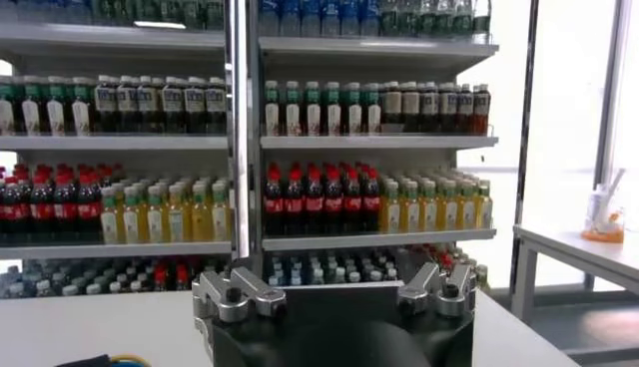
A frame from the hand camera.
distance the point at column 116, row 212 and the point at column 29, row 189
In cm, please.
28.4 centimetres
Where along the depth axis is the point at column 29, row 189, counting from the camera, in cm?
108.4 centimetres
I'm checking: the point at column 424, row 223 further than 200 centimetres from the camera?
no
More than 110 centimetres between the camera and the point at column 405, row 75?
yes
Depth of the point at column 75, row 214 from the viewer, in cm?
109.7 centimetres
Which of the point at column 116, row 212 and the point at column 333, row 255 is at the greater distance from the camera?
the point at column 333, row 255
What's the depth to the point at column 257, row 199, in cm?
112.2 centimetres
